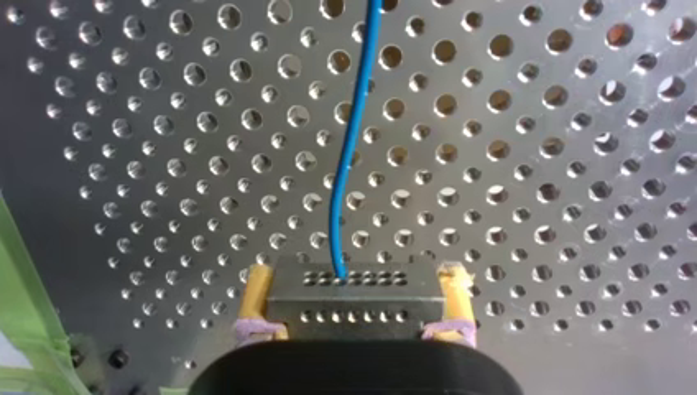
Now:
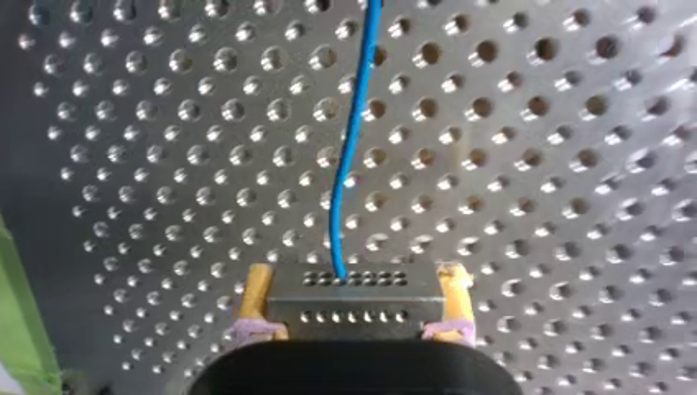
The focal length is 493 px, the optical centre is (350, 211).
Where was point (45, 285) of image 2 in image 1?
[40, 242]
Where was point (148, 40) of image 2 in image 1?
out of view
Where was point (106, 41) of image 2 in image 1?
out of view
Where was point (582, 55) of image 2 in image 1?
out of view
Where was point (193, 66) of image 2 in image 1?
out of view
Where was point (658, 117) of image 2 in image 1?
out of view
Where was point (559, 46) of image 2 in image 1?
out of view
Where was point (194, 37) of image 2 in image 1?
out of view
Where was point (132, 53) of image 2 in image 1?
out of view
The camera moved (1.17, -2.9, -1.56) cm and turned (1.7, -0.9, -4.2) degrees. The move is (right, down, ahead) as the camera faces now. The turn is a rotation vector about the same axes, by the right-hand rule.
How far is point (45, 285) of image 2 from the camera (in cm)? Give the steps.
In image 1: (40, 242)
Lens distortion: small
Corrected for the turn = (40, 242) rotated by (-1.7, 0.9, 4.2) degrees = (48, 234)
Disparity in y = 234 - 285 = -51 px
Pixels from centre = 234 - 211 = 23 px
Depth = (focal length · move down - pixels from centre · move ahead) / disparity = (493 · (-2.9) - 23 · (-1.56)) / (-51) = (-1429.7 - (-35.88)) / (-51) = -1393.82 / (-51) = 27.3 cm
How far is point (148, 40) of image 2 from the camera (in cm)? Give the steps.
In image 1: out of view, so can't triangulate
Depth ≈ 20.1 cm
